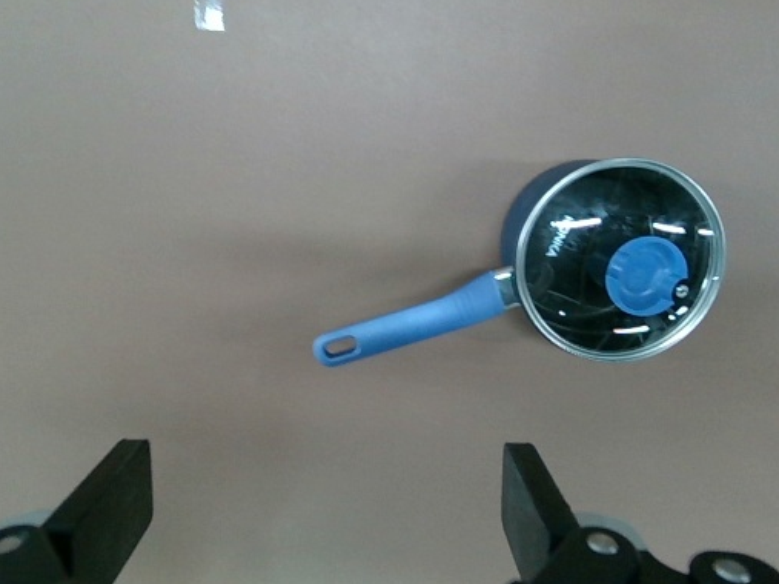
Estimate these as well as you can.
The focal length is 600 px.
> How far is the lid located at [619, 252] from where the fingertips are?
approx. 340 mm
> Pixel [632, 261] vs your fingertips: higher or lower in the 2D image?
higher
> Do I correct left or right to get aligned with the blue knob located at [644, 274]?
right
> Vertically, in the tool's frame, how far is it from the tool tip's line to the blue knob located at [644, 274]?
3 mm up
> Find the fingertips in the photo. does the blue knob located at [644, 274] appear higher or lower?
higher
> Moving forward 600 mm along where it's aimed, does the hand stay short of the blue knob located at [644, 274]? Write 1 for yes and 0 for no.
0
